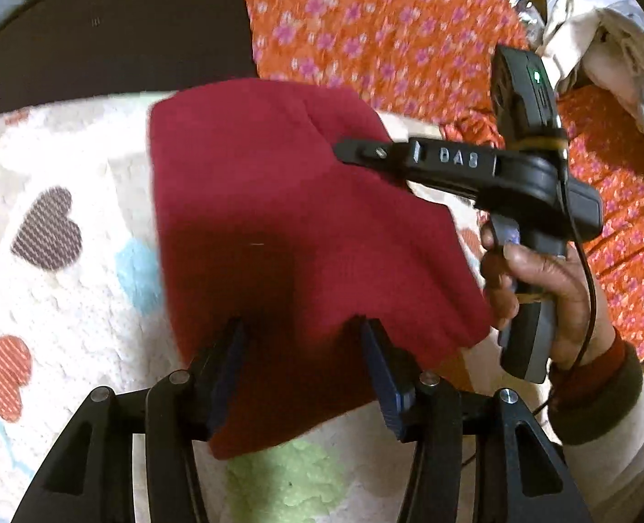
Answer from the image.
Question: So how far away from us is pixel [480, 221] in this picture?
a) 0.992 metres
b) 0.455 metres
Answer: b

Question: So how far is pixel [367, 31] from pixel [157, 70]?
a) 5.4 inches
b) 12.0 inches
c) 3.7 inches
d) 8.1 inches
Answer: b

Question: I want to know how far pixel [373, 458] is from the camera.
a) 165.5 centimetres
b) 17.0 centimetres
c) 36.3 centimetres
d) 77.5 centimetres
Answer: b

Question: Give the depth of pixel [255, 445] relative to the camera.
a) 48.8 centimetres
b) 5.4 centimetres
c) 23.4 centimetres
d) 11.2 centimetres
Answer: d

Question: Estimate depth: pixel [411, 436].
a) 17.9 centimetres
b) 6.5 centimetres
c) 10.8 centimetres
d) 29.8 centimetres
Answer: b

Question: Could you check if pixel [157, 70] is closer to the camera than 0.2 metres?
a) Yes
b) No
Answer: b

